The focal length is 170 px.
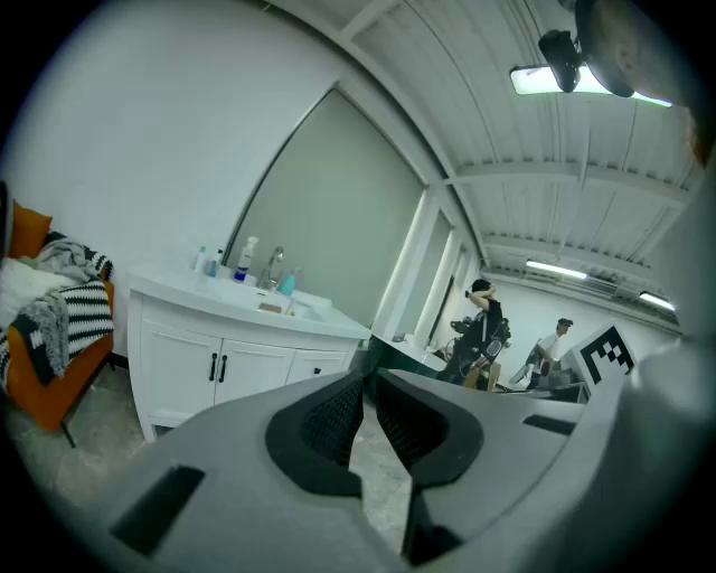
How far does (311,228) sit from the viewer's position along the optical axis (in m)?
1.25

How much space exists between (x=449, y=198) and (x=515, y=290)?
9.238ft

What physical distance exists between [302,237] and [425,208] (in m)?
1.56

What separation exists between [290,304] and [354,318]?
89.7 cm

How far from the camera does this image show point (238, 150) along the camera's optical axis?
2.168ft

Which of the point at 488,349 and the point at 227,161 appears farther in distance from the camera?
the point at 488,349

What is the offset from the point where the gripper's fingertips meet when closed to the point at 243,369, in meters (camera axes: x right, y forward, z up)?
(-0.469, 0.435, -0.276)

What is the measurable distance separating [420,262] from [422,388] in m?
2.04

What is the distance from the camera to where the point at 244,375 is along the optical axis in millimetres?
551

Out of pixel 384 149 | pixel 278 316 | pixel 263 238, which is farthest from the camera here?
pixel 384 149

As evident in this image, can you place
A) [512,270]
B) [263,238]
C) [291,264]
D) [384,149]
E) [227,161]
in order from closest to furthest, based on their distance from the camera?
[227,161], [263,238], [291,264], [384,149], [512,270]

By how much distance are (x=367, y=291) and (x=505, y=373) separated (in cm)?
352.2

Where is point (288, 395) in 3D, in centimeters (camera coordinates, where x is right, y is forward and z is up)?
(-3.6, 7.1, -5.4)

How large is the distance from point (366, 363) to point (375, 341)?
23.2 cm

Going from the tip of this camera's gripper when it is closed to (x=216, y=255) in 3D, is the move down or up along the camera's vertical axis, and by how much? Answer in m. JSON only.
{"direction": "up", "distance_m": 0.204}

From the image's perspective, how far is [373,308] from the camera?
1.90 meters

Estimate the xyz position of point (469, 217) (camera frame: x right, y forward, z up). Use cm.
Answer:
(179.3, 241.5, 113.8)

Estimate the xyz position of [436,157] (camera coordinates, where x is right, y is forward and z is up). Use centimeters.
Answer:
(97.5, 176.0, 166.4)

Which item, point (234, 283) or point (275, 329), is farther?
point (234, 283)

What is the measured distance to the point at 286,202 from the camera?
108.5cm

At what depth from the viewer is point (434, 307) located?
2.55 m

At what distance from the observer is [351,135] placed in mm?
1226

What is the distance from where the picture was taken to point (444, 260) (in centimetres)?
263.4

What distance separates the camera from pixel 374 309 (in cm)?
191.7

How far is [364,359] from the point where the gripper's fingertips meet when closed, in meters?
1.57

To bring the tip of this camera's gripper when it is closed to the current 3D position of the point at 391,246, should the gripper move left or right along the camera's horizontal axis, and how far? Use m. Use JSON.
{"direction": "right", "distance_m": 0.326}

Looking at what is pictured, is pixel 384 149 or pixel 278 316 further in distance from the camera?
pixel 384 149
